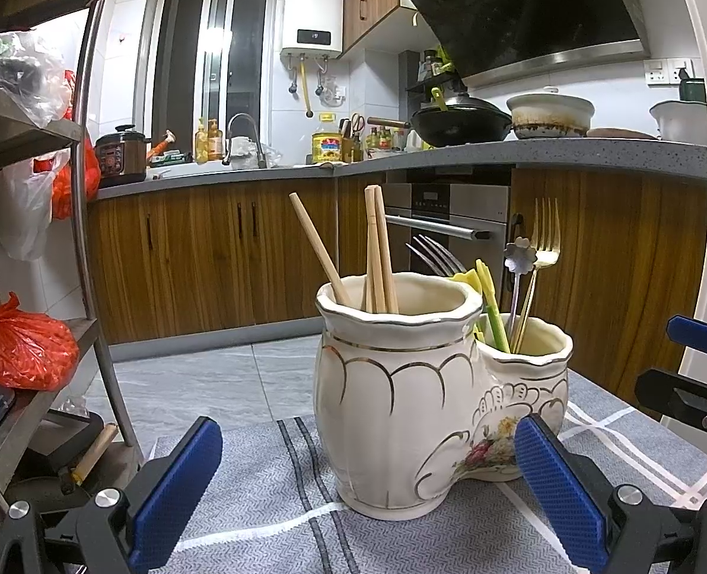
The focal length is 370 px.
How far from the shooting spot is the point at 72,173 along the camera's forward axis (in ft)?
1.905

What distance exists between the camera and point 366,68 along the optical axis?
1804 mm

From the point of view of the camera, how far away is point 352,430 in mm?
164

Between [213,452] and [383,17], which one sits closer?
[213,452]

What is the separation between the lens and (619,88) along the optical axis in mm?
786

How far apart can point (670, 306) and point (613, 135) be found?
0.352 meters

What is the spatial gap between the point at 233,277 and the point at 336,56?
143.5cm

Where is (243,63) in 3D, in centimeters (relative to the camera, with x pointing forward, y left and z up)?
(189.5, 68.6, 140.8)

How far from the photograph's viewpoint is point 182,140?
188.9 centimetres

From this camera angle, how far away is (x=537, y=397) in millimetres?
186

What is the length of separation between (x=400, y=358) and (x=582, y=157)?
496 mm

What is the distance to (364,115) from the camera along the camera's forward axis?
1890 mm

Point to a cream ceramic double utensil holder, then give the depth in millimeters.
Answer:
(417,405), 155 millimeters

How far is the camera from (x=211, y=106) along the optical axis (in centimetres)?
189.8

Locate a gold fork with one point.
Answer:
(542, 245)

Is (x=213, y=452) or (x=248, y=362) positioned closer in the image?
(x=213, y=452)

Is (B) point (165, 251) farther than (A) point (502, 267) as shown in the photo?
Yes

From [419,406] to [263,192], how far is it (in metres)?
1.478

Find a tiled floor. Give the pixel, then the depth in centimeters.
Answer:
(226, 375), 136.8 centimeters

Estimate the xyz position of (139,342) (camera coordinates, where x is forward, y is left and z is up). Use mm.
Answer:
(1441, 976, -230)
